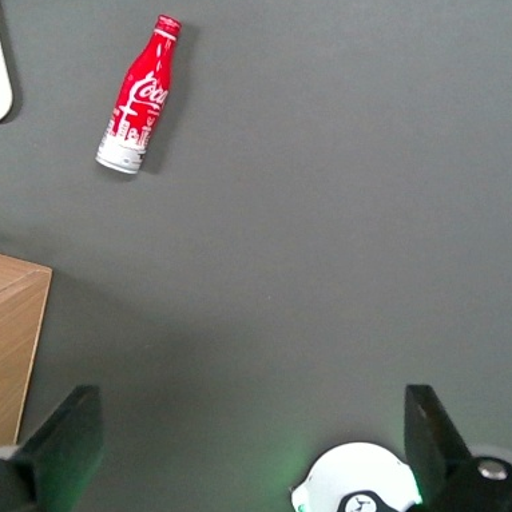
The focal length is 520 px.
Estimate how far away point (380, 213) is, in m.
0.662
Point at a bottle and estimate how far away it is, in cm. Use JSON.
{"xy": [145, 87], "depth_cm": 59.3}
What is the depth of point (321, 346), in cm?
69.0
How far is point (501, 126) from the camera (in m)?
0.642
